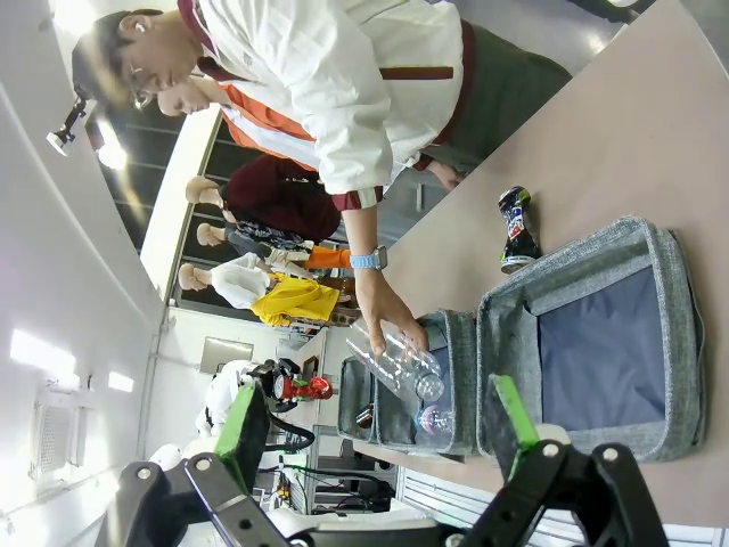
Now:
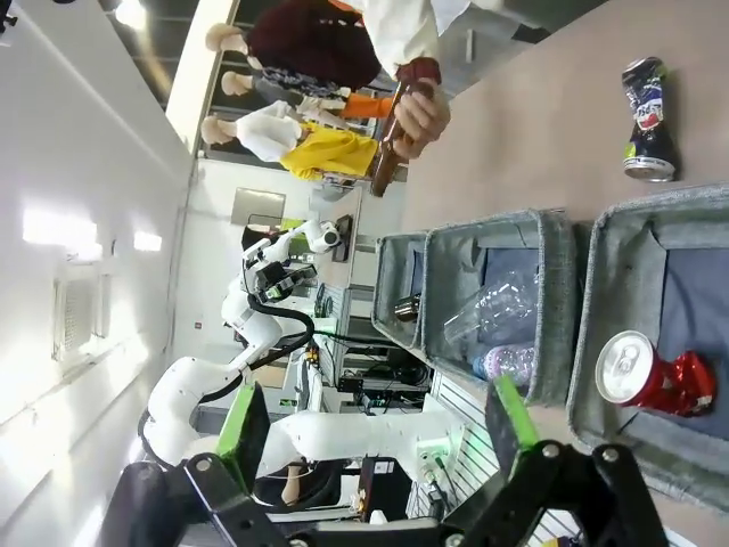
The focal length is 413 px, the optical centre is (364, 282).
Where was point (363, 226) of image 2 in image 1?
[328, 366]
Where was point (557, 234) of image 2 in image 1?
[460, 323]
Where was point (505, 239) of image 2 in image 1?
[434, 341]
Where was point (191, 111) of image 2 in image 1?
[165, 260]
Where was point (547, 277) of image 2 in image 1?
[455, 352]
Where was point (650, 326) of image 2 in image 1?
[535, 372]
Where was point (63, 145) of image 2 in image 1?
[50, 274]
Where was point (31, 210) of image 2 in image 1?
[19, 331]
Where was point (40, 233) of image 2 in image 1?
[25, 354]
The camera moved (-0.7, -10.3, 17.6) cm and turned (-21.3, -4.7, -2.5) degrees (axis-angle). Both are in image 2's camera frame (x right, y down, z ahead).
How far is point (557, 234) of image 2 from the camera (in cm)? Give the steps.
In image 1: (460, 323)
Lens distortion: too large to triangulate
Depth by eye ≈ 39.9 cm
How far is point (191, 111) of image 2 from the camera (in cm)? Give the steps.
In image 1: (165, 260)
Lens distortion: too large to triangulate
Depth by eye ≈ 462.4 cm
